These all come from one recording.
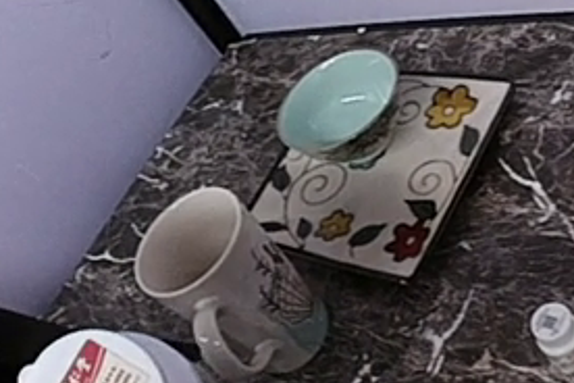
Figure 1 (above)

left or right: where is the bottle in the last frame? right
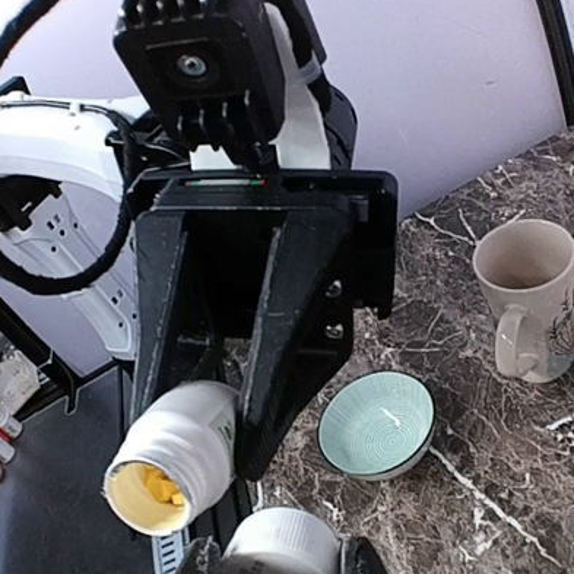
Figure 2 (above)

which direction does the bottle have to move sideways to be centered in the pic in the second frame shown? right
